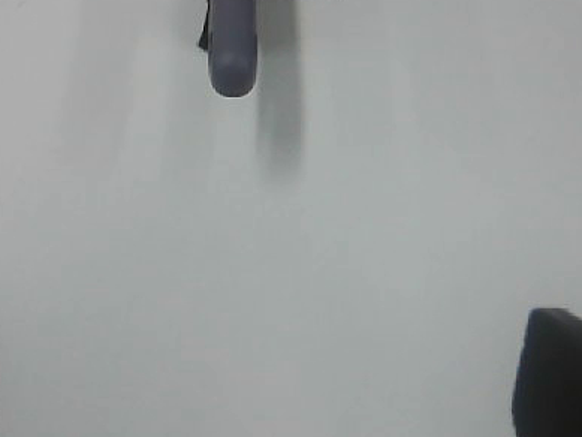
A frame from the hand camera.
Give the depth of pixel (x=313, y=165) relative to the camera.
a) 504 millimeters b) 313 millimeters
a
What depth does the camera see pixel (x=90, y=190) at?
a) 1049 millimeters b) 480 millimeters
b
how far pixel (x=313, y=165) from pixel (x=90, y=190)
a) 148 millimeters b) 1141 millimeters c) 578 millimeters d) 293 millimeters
a
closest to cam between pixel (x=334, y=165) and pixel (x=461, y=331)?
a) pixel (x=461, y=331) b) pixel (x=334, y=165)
a
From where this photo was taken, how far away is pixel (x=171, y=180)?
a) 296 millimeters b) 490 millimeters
b
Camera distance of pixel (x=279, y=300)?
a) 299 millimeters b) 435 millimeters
b
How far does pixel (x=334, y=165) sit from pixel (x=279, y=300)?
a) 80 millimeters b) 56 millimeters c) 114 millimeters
c
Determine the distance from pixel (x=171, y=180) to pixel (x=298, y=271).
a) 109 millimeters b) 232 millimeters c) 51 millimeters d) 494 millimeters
a
